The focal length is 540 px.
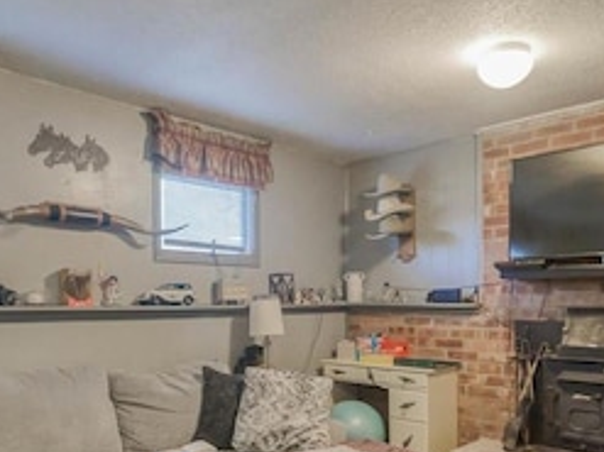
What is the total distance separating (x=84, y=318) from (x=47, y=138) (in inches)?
38.8

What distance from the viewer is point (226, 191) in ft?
12.8

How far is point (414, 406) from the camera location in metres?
3.47

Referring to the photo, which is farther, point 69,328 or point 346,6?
point 69,328

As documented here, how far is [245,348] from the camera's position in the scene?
366 cm

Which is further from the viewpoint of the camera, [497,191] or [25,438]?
[497,191]

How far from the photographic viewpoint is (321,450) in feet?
7.65

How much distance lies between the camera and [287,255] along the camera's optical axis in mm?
4200

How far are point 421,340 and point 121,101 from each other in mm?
2643

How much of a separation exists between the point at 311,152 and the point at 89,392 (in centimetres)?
265

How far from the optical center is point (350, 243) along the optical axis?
4664mm

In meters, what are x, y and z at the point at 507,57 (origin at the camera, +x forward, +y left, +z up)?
(2.57, -0.91, 0.72)

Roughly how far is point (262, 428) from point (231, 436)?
21 cm

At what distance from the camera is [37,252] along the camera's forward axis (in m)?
2.85

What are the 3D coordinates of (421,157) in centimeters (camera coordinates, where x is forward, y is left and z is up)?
(429, -91, 47)

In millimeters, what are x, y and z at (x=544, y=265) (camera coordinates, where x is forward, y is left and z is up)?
(3335, -1475, -279)

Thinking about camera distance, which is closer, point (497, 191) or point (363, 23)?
point (363, 23)

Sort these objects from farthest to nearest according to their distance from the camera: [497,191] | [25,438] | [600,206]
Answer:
1. [497,191]
2. [600,206]
3. [25,438]

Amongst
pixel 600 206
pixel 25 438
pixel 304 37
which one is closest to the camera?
pixel 25 438

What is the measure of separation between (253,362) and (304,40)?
2005 mm

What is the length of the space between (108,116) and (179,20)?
1.05m

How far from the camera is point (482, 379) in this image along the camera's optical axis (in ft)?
11.9

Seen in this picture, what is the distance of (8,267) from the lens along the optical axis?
2.74 metres
